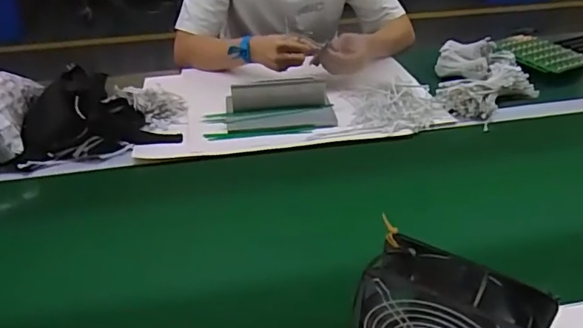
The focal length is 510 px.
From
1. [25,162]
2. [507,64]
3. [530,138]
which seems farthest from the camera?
[530,138]

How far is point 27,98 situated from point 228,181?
1.299ft

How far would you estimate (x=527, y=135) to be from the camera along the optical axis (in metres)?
1.095

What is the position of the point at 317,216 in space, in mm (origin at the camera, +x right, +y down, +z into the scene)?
(58, 116, 1117)

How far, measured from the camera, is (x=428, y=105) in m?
0.939

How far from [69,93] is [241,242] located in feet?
1.526

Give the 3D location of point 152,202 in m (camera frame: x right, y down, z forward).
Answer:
(-0.279, 0.078, 1.027)

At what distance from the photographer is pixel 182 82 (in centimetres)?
106.6

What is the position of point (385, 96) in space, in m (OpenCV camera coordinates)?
(0.176, -0.126, 0.950)

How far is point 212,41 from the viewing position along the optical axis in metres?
1.088

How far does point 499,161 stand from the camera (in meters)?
1.123

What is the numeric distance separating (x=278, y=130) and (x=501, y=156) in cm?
53.8

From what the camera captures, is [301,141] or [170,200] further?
[170,200]

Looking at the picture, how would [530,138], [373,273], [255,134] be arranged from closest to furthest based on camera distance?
[373,273] < [255,134] < [530,138]

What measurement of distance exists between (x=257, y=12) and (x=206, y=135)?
1.458 feet

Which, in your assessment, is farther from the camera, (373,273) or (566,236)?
(566,236)

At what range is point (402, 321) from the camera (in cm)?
44.1

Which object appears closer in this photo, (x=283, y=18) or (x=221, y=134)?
(x=221, y=134)

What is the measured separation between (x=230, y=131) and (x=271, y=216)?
282mm

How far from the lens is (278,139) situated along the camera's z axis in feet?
2.863

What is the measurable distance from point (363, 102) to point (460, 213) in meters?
0.382

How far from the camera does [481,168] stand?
114.2 cm

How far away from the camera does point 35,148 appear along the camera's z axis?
0.800 m
